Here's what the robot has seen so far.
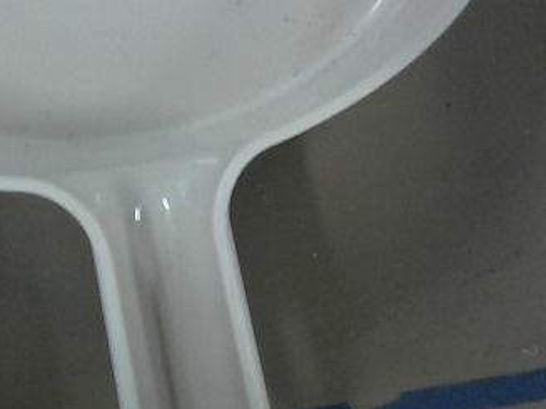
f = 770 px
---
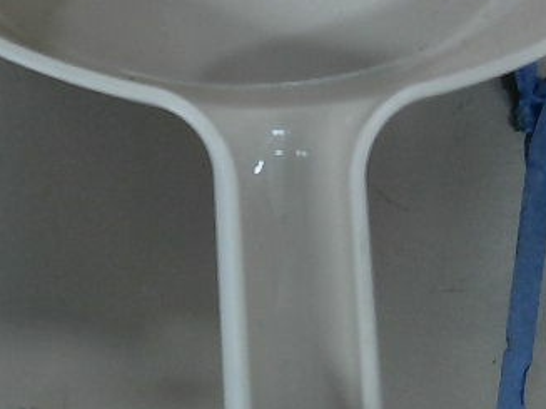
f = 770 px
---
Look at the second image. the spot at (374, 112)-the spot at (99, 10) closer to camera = the spot at (374, 112)
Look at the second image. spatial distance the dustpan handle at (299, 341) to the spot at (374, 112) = 5 centimetres
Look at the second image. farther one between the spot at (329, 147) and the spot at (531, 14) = the spot at (531, 14)
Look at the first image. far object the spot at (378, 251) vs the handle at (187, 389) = the spot at (378, 251)
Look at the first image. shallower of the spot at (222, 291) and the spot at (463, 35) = the spot at (222, 291)
